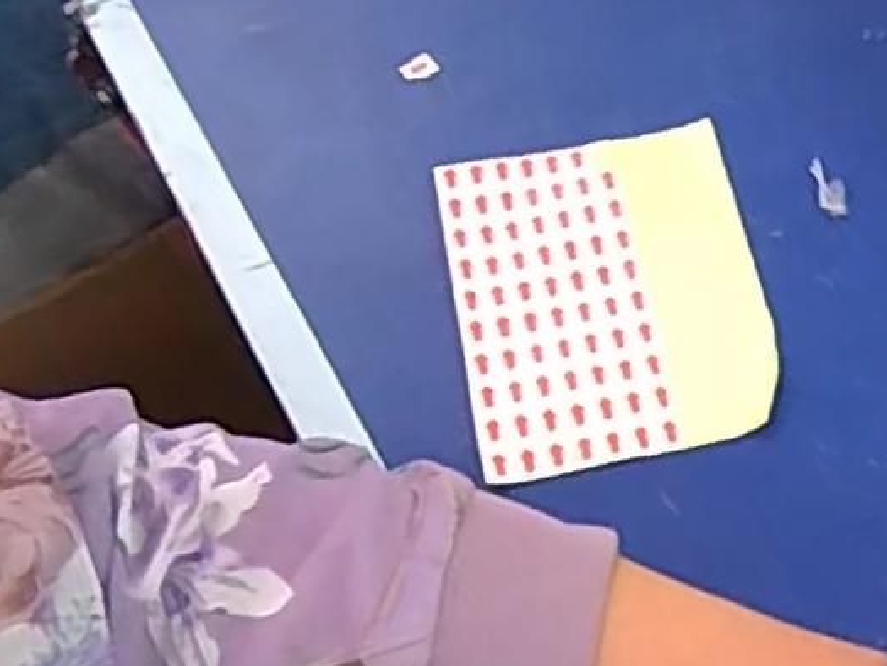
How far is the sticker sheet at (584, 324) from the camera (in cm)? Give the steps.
Edges: (582, 144), (639, 460)
Physical size ≈ 10.9 cm
Size in pixels = sqrt((639 - 582)^2 + (460 - 144)^2) = 321 px
Focal length ≈ 1230 px
Distance = focal length * physical size / size in pixels = 1230 * 10.9 / 321 = 41.8 cm
